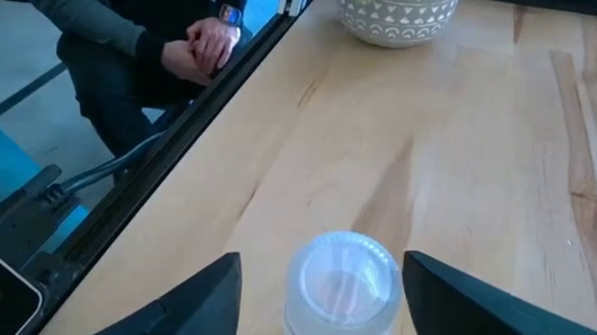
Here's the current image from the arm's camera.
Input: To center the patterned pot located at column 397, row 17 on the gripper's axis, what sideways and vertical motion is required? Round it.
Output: 6 centimeters right, 9 centimeters up.
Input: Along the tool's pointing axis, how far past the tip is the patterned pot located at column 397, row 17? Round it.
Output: About 19 centimeters.
